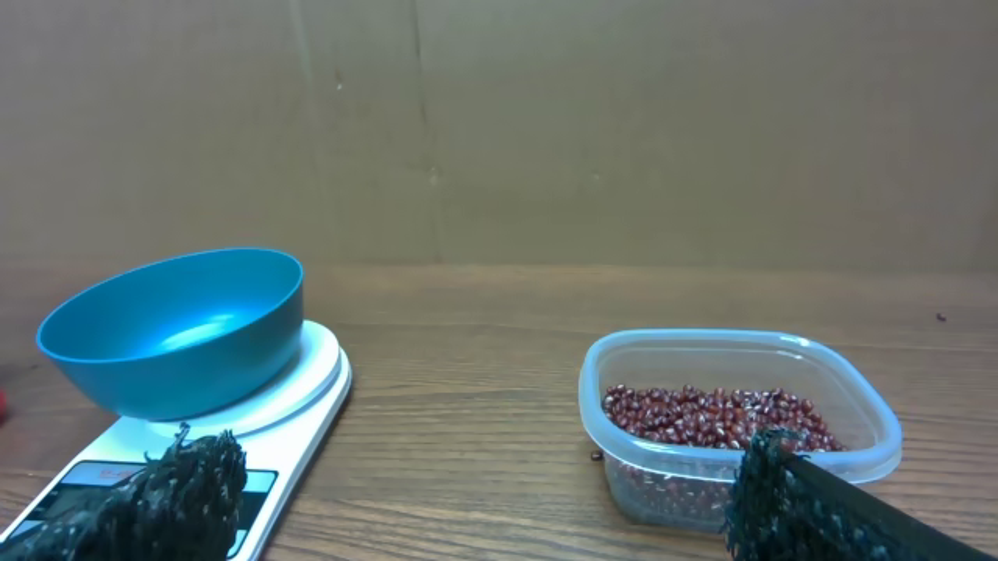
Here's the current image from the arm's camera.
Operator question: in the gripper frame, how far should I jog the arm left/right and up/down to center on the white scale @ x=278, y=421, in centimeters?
Left: 15.0 cm, down: 16.3 cm.
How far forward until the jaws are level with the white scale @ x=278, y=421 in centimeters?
20.2 cm.
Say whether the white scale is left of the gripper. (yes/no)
Yes.
